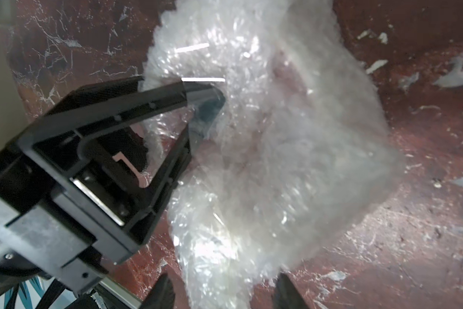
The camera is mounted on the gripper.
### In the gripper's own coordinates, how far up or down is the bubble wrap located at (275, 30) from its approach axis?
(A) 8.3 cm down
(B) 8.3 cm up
B

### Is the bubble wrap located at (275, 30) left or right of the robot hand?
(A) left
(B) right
B

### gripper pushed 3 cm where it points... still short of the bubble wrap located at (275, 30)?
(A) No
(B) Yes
A

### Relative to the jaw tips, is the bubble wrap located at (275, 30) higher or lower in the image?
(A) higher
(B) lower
A

